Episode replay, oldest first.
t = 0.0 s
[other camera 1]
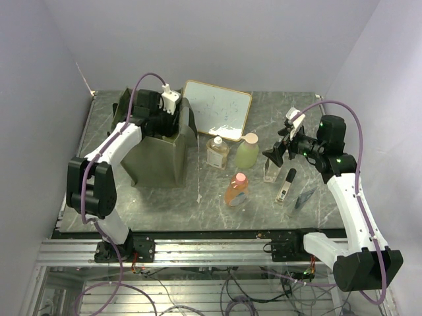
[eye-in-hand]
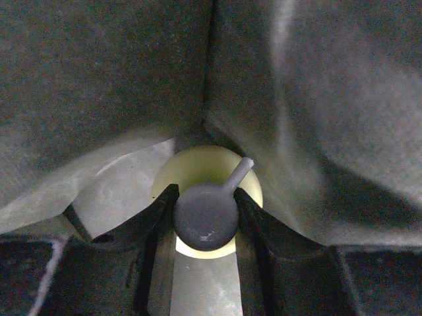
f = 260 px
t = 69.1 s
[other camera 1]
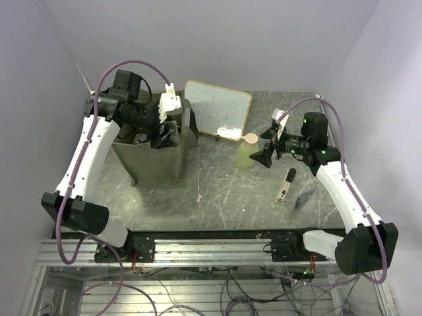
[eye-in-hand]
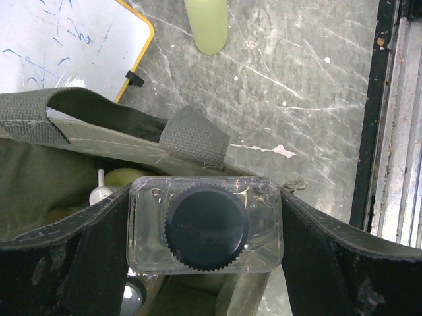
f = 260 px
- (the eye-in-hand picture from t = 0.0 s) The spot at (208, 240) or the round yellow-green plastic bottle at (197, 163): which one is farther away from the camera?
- The round yellow-green plastic bottle at (197, 163).
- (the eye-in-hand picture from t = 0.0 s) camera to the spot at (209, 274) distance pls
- 11 in.
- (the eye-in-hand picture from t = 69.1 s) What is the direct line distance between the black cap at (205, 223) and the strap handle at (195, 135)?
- 3 in.
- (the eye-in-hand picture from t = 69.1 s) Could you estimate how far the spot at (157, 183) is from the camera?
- 5 in.
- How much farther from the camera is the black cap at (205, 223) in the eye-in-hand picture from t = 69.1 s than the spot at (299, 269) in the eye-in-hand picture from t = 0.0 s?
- 2 in.
